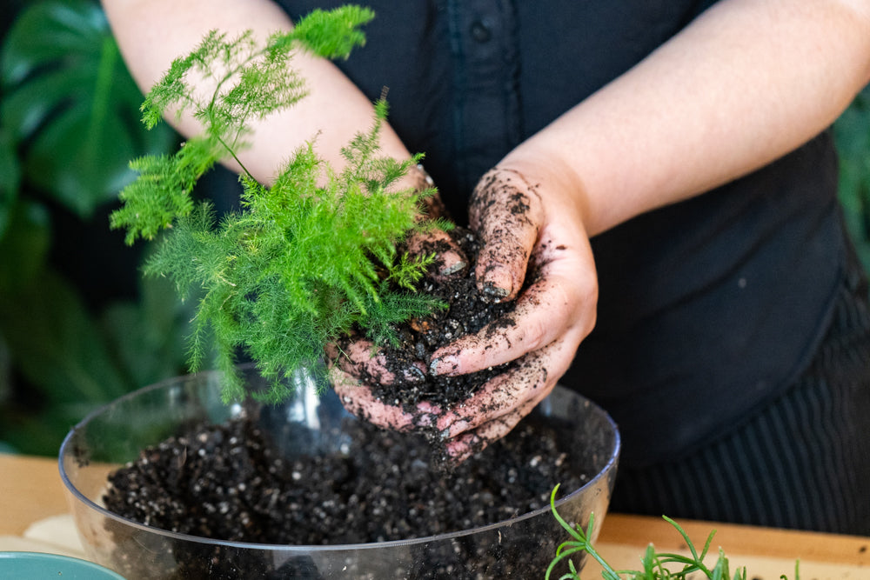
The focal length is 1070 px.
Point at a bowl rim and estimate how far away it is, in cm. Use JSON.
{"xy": [318, 548], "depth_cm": 46.3}
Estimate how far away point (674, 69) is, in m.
0.645
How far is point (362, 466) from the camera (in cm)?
61.7
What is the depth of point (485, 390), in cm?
52.1
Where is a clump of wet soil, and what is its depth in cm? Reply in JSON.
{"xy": [441, 335], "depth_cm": 52.2}
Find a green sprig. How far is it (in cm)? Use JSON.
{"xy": [282, 226], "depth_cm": 49.4}
